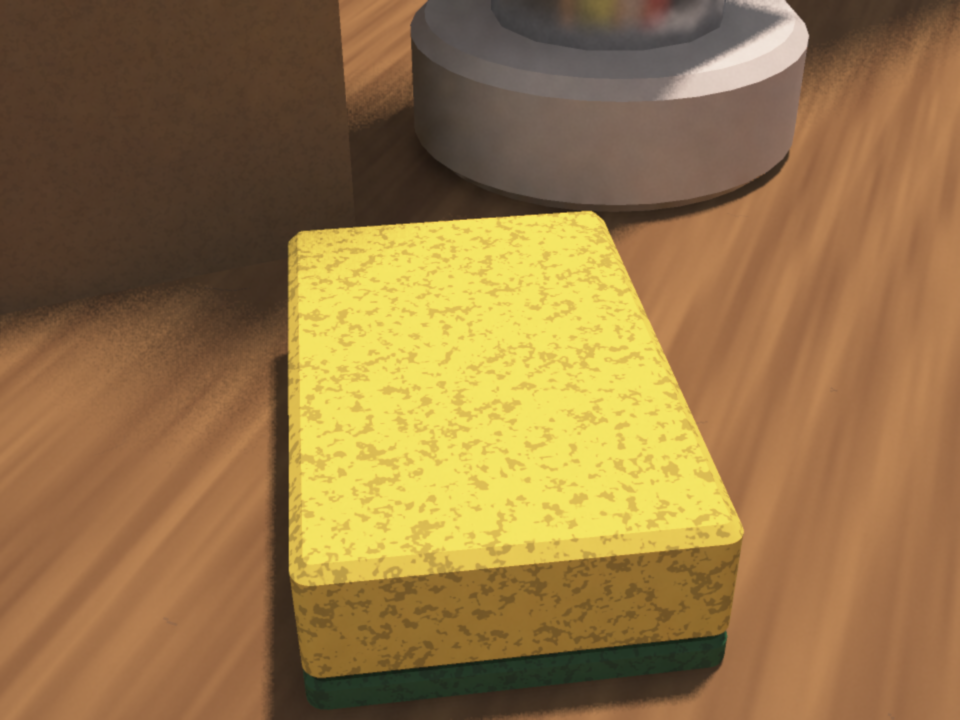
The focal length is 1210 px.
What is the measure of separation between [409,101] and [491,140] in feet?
0.23

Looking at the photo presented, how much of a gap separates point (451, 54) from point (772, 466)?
5.46 inches

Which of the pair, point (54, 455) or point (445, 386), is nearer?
point (445, 386)

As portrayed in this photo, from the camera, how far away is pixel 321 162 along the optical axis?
0.28 m

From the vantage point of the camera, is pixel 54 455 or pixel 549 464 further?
pixel 54 455

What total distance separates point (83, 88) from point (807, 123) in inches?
7.95

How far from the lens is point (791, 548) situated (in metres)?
0.20

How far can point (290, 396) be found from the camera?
0.645ft

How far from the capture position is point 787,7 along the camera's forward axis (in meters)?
0.33

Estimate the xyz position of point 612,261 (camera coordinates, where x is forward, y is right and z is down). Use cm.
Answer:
(22.8, 2.5, -1.9)

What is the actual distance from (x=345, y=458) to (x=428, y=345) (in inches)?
1.26

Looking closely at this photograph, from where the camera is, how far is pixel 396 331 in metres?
0.21

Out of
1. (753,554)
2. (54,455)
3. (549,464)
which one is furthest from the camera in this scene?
(54,455)

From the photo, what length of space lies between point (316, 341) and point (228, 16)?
8.5 centimetres

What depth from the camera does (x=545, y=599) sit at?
0.17 m

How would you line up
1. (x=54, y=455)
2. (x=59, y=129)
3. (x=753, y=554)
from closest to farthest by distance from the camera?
(x=753, y=554) → (x=54, y=455) → (x=59, y=129)

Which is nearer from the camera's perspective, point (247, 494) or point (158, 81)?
point (247, 494)

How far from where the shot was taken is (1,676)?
0.18 meters

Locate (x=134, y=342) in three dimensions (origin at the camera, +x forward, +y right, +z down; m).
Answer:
(0.258, -0.074, -0.004)

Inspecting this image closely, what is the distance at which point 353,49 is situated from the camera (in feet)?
1.31

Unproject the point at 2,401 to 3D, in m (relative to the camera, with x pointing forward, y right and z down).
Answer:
(0.241, -0.095, 0.008)

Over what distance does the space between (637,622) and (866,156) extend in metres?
0.20

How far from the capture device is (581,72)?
0.29 metres
